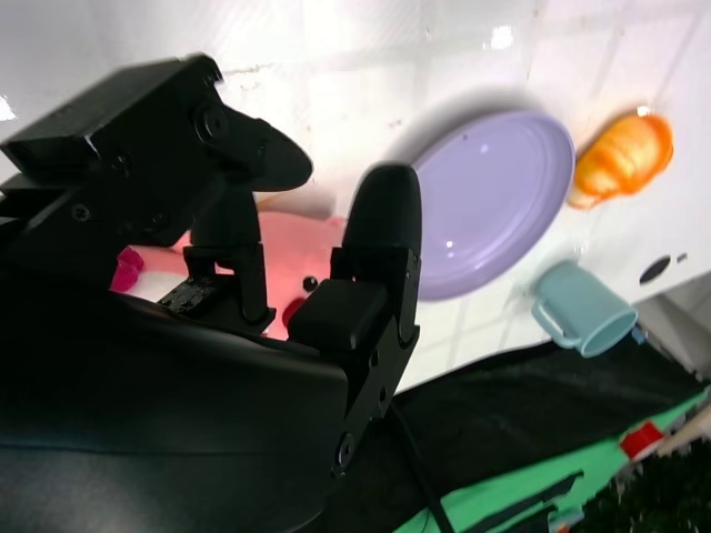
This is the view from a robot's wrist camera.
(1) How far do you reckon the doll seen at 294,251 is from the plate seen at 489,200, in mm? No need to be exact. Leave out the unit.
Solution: 194
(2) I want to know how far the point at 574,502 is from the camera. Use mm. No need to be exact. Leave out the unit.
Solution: 1262
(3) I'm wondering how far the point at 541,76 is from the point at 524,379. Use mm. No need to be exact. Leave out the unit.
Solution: 769
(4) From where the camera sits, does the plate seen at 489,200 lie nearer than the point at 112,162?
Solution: Nope.
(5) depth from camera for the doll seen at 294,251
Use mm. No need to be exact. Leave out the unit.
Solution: 329
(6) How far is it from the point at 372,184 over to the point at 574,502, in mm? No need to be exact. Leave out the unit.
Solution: 1473
